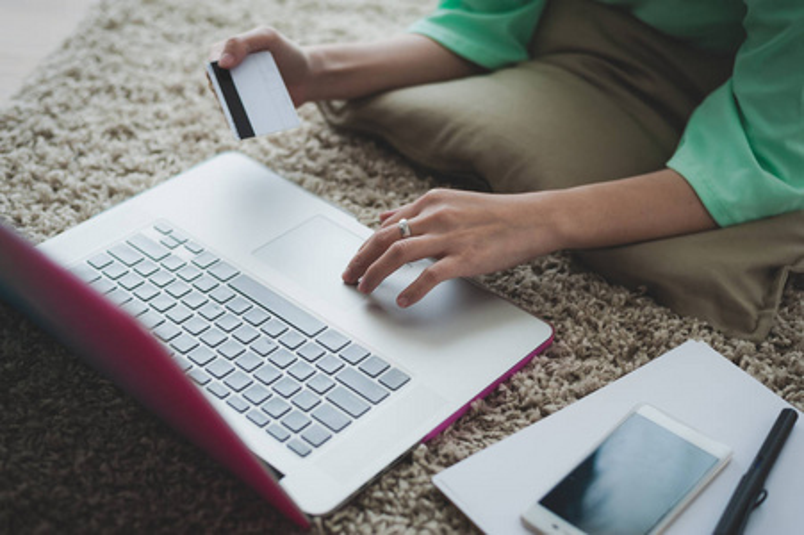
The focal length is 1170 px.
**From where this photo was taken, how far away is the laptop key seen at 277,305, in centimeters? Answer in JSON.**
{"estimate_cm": 99.1}

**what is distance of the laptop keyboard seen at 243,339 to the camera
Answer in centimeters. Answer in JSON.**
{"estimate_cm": 96.0}

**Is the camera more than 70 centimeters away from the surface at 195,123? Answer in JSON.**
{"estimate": true}

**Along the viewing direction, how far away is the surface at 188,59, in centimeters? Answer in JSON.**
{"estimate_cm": 140.8}

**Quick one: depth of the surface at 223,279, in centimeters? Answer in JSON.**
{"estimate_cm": 101.8}

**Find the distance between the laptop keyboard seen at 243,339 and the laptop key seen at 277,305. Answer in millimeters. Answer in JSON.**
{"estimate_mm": 48}

